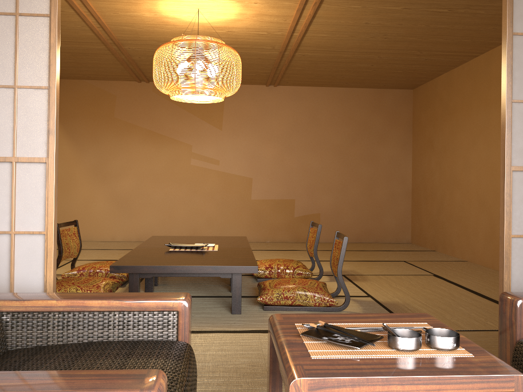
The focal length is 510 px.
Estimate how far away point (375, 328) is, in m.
1.455
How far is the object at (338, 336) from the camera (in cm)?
133.9
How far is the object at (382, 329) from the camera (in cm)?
144.5
